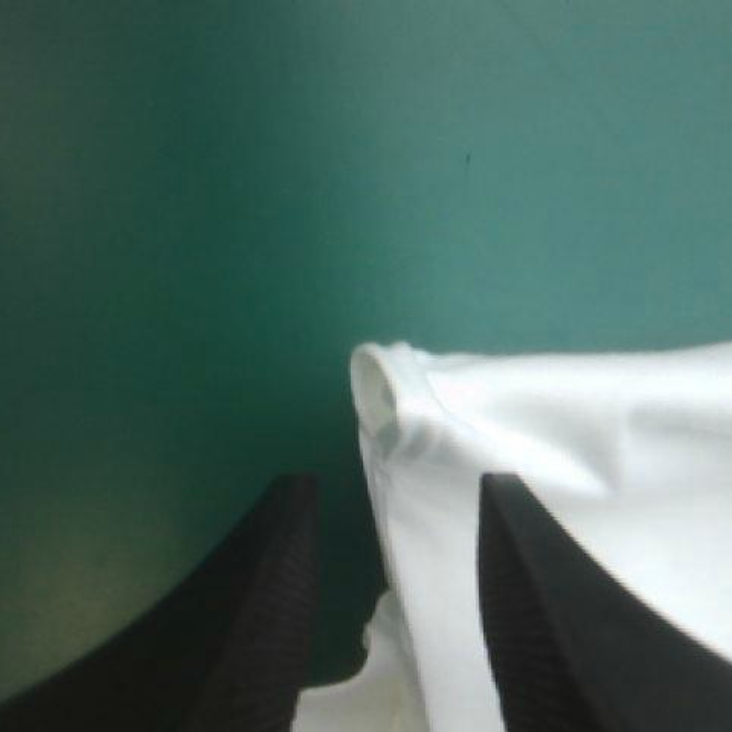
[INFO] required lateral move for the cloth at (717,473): right
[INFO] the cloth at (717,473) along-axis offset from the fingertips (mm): 69
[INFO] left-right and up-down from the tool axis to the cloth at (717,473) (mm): right by 82 and down by 33
